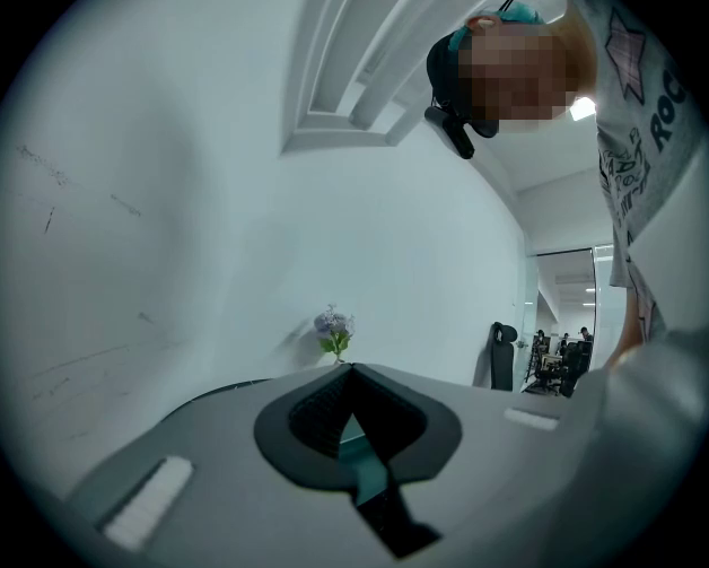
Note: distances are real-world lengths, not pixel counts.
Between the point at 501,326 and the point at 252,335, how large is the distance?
5.573ft

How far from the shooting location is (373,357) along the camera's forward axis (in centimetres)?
73.6

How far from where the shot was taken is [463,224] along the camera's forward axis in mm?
1052

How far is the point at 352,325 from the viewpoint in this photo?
597 millimetres

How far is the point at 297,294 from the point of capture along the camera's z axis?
0.62 m

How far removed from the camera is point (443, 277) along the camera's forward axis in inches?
36.64

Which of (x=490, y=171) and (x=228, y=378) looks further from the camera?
(x=490, y=171)

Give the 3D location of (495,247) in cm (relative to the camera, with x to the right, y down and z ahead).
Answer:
(126.6, -32.6, 126.2)

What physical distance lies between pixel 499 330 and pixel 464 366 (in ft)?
1.58

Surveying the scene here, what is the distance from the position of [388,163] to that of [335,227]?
0.52 meters

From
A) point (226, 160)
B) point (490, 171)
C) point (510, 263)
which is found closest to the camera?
point (226, 160)

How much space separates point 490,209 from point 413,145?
3.255 ft

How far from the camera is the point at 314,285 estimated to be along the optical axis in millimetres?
650

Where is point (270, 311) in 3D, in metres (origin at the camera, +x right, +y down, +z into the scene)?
(-0.308, 0.099, 0.584)

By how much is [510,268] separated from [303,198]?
79.67 inches

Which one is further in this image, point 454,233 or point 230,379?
point 454,233

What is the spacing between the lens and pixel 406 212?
2.754 feet

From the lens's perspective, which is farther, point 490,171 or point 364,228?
point 490,171

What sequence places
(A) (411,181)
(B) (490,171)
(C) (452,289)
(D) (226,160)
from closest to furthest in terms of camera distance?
(D) (226,160) → (A) (411,181) → (C) (452,289) → (B) (490,171)

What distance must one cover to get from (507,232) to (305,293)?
2.09 metres

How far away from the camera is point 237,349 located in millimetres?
531

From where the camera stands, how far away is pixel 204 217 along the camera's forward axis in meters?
0.48

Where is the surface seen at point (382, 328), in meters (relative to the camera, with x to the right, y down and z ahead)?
(0.126, 0.201, 0.757)
